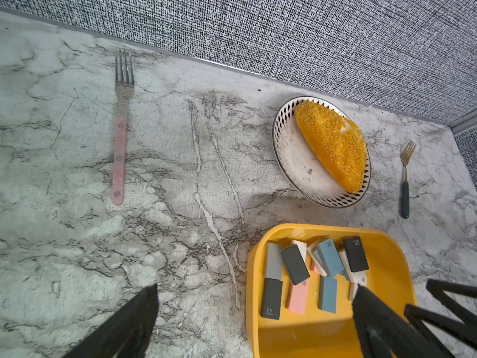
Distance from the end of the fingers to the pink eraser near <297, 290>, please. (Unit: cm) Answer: Estimated at 21 cm.
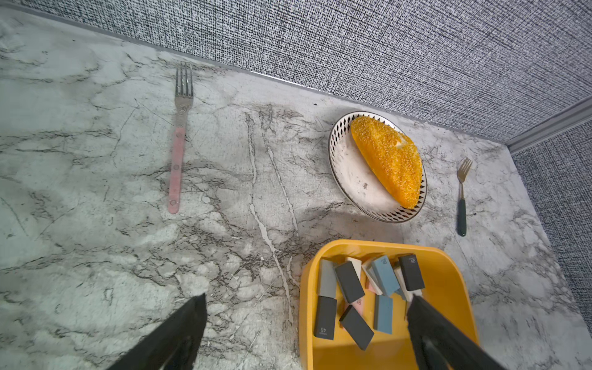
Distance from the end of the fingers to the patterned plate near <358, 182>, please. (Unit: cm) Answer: Estimated at 29 cm.
